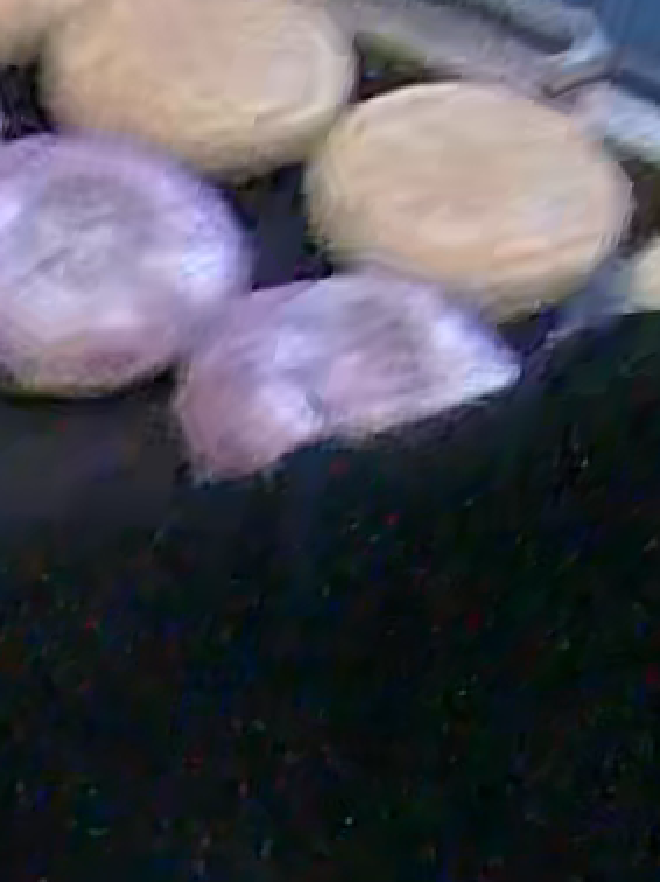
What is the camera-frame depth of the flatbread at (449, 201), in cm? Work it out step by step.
Opposite edges: (305, 201), (633, 203)
Physical size across the view ≈ 11.2 cm
Size in pixels = √((633 − 305)² + (203 − 201)²) = 328 px
Focal length ≈ 1580 px
Distance from the camera = focal length × physical size ÷ size in pixels = 1580 × 11.2 ÷ 328 = 54.0 cm
